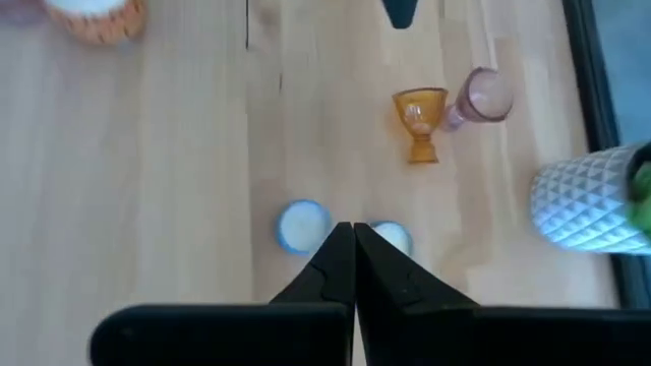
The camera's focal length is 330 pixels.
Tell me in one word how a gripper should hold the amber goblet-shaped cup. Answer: Gently
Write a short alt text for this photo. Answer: Gripper above small cups on a wooden surface
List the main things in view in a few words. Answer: Amber cup, pinkish cup, two blue-rimmed discs, textured planter, black gripper
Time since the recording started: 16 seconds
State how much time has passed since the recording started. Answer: 16 seconds have passed since the recording started.
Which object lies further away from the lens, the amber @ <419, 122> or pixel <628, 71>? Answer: pixel <628, 71>
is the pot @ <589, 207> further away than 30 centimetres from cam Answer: yes
